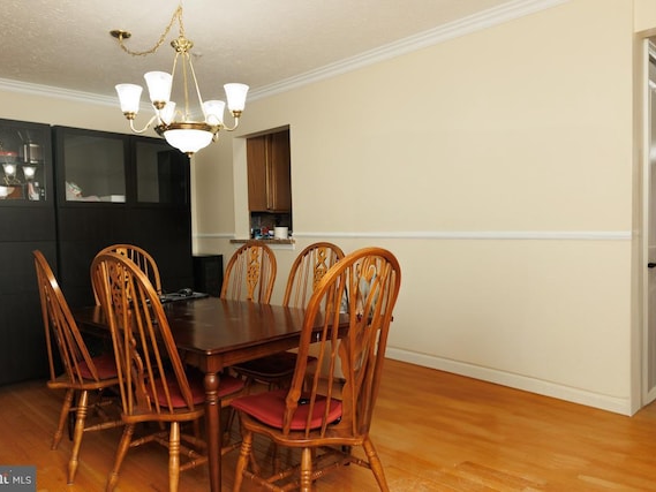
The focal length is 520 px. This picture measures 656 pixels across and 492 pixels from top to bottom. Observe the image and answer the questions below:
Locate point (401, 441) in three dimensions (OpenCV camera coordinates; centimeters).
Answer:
(35, 93, 247)

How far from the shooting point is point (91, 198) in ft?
13.4

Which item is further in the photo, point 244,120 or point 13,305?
point 244,120

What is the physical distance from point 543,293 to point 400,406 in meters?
1.07

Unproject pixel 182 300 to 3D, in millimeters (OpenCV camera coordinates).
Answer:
(-835, 312, 3001)

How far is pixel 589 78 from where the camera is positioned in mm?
2846

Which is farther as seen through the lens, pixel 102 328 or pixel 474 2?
pixel 474 2

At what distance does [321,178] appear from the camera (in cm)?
438

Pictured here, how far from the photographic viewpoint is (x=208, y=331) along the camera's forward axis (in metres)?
2.10

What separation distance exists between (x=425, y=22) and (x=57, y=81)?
308 cm

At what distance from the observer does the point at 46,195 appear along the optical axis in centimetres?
375

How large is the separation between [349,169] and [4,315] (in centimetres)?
266

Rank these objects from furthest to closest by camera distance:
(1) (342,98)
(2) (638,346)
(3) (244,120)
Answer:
(3) (244,120), (1) (342,98), (2) (638,346)

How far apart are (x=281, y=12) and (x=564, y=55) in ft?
5.37

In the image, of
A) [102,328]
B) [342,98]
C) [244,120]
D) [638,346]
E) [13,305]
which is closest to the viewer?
[102,328]

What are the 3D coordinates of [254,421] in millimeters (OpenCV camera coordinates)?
(-252, 598, 1782)

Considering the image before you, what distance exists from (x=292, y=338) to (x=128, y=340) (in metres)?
0.59

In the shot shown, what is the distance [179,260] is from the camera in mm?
4571

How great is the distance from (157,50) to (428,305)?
2.63 metres

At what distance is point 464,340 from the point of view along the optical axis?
11.4 feet

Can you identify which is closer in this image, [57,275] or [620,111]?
[620,111]

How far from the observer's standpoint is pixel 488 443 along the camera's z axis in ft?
8.00

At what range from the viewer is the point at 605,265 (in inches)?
111
